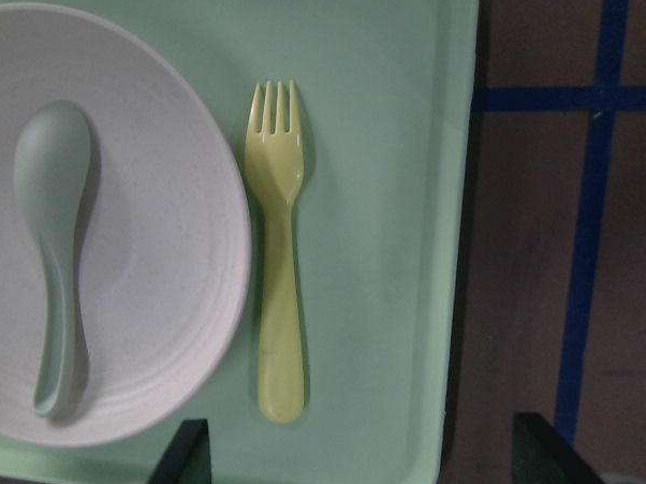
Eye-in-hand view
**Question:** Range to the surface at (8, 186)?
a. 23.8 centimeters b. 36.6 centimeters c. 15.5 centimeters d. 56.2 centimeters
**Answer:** a

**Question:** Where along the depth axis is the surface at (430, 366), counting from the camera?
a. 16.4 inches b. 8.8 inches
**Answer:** b

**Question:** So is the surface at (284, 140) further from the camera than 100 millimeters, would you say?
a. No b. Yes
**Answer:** b

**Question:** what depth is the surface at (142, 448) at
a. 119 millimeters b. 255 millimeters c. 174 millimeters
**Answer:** b

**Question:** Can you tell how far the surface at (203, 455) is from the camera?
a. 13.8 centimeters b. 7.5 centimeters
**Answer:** a

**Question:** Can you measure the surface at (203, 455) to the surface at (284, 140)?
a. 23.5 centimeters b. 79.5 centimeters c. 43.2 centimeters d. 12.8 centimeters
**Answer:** d

